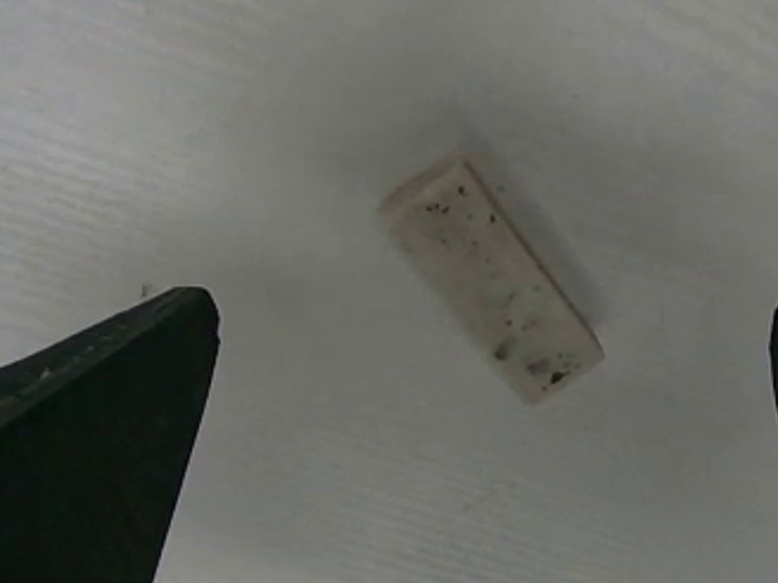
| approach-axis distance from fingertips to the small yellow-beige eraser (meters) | 0.030 |
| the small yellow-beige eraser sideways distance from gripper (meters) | 0.009 left |
